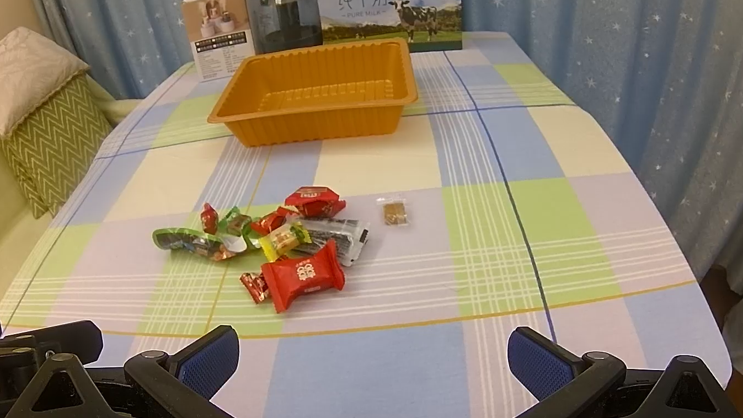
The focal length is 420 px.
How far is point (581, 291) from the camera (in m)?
0.326
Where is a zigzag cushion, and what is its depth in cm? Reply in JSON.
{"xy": [51, 149], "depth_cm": 103.3}
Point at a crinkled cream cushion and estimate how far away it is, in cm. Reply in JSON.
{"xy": [32, 74], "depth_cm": 93.7}
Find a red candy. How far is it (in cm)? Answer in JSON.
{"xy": [290, 278], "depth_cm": 34.4}
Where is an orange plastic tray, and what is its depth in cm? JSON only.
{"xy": [336, 89], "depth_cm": 64.9}
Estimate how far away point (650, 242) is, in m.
0.354
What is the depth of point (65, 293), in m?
0.385
